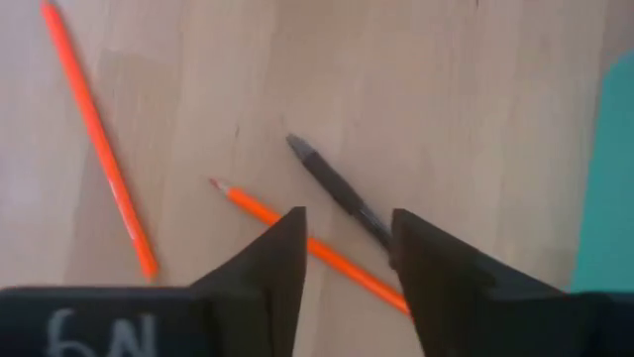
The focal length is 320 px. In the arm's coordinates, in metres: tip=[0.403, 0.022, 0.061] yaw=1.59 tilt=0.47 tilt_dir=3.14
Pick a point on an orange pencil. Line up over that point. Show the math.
Orange pencil: pixel (323, 252)
Going straight down, the gripper lands at: (334, 223)
Gap right in the picture ≈ -0.006 m
Gap up in the picture ≈ -0.016 m
Picture right, in the arm's axes = (cos(yaw), sin(yaw)) = (cos(1.59), sin(1.59)) = (-0.019, 1.000)
Picture up, in the arm's axes = (-sin(yaw), cos(yaw)) = (-1.000, -0.019)
Move = gap right × picture right + gap up × picture up = -0.006 × (-0.019, 1.000) + (-0.016) × (-1.000, -0.019) = (0.016, -0.006) m
Target = tip + move = (0.403, 0.022) + (0.016, -0.006) = (0.419, 0.016) m
Distance to move = √(0.016² + (-0.006)²) = 0.017 m
Lined up before the move (within 0.02 m)? 0.017 < 0.02, so yes
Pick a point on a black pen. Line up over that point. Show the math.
Black pen: pixel (337, 193)
Going straight down, the gripper lands at: (334, 223)
Gap right in the picture ≈ 0.001 m
Gap up in the picture ≈ 0.016 m
Picture right, in the arm's axes = (cos(yaw), sin(yaw)) = (cos(1.59), sin(1.59)) = (-0.019, 1.000)
Picture up, in the arm's axes = (-sin(yaw), cos(yaw)) = (-1.000, -0.019)
Move = gap right × picture right + gap up × picture up = 0.001 × (-0.019, 1.000) + 0.016 × (-1.000, -0.019) = (-0.016, 0.001) m
Target = tip + move = (0.403, 0.022) + (-0.016, 0.001) = (0.387, 0.023) m
Distance to move = √((-0.016)² + 0.001²) = 0.016 m
Lined up before the move (within 0.02 m)? 0.016 < 0.02, so yes
